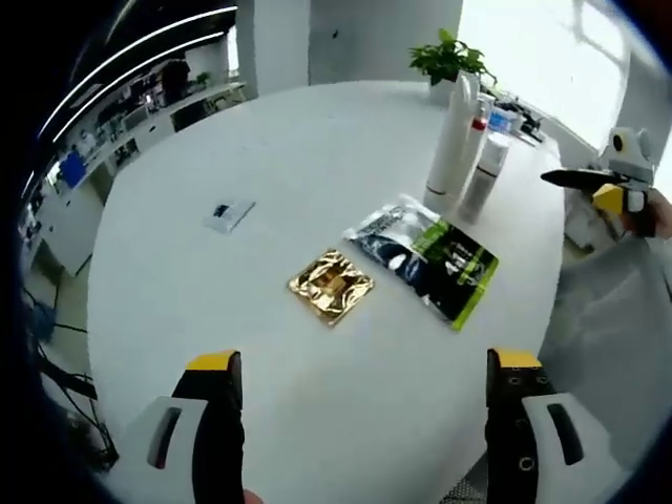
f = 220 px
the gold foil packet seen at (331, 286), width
6.0 centimeters
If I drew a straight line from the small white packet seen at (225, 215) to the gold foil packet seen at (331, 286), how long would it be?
18.6 centimeters
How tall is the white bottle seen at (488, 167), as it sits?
12.1 centimeters
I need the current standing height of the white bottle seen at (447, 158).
16.7 centimeters
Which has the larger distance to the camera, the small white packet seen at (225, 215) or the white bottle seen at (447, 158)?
the small white packet
